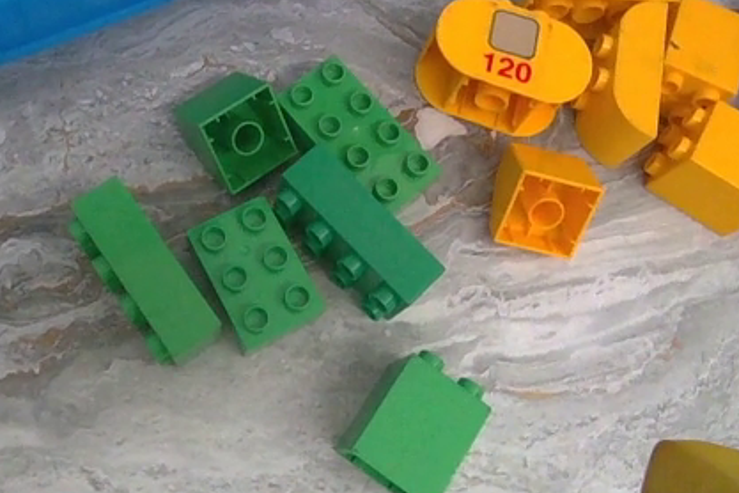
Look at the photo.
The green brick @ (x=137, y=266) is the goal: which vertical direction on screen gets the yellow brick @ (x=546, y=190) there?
down
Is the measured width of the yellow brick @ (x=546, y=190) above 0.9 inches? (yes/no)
Yes.
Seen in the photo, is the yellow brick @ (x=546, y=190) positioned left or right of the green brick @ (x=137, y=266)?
right
